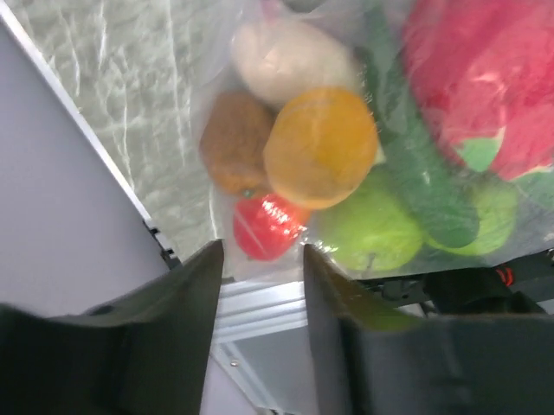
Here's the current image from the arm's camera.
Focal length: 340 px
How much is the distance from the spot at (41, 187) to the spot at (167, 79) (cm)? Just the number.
12.3
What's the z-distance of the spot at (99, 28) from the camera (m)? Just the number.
0.225
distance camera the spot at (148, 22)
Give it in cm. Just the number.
22.2
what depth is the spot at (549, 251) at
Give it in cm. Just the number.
31.4
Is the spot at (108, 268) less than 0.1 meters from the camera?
no
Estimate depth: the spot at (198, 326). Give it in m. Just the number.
0.103
